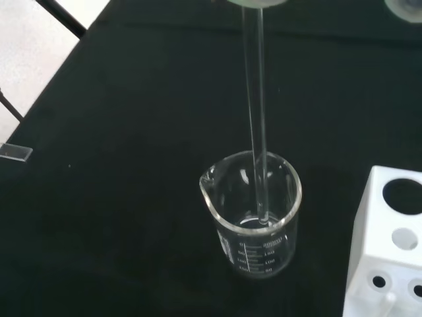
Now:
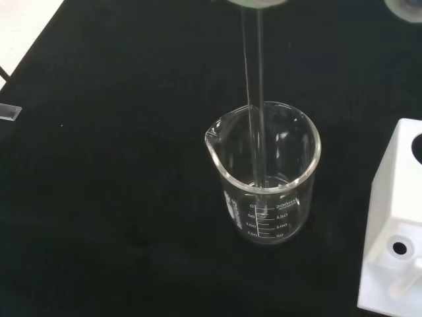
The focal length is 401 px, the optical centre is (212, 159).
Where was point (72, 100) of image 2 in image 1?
[79, 141]
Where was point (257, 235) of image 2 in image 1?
[248, 270]
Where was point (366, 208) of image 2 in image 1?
[348, 244]
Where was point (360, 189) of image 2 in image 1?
[343, 226]
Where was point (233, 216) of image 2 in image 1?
[226, 253]
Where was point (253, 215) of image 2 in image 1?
[243, 252]
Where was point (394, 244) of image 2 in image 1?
[374, 278]
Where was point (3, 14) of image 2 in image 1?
[9, 49]
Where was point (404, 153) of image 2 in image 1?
[376, 197]
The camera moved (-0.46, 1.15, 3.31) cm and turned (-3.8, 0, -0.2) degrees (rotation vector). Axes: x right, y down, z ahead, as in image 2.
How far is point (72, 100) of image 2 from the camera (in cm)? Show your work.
Same point in image 1: (79, 141)
Lens distortion: small
Corrected for the turn = (79, 141) rotated by (3.8, 0, 0.2) degrees = (78, 114)
Parallax in y = 114 - 100 = 14 px
Pixels from centre = 114 - 159 = -45 px
Depth = (focal length * move down - pixels from centre * move ahead) / parallax = (401 * 1.15 - (-45) * 3.31) / 14 = (461.15 - (-148.95)) / 14 = 610.1 / 14 = 43.6 cm
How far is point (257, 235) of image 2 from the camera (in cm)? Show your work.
Same point in image 1: (248, 270)
Lens distortion: small
Corrected for the turn = (248, 270) rotated by (3.8, 0, 0.2) degrees = (247, 242)
Parallax in x = 247 - 257 = -10 px
Pixels from centre = 247 - 212 = 35 px
Depth = (focal length * move right - pixels from centre * move ahead) / parallax = (401 * (-0.46) - 35 * 3.31) / (-10) = (-184.46 - 115.85) / (-10) = -300.31 / (-10) = 30.0 cm
